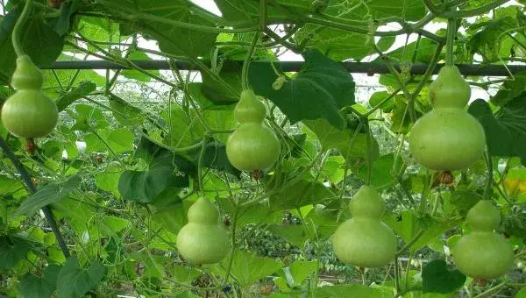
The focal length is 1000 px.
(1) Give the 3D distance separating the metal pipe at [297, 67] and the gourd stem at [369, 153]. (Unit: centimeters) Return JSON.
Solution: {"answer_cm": 21.4}
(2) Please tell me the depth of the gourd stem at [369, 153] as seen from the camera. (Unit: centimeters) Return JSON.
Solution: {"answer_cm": 189.6}
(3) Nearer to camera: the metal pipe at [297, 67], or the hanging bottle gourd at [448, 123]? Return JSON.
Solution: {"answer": "hanging bottle gourd"}
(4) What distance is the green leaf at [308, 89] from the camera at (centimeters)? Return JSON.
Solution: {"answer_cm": 172.9}
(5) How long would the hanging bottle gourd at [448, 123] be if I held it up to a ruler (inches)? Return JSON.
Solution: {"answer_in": 8.7}
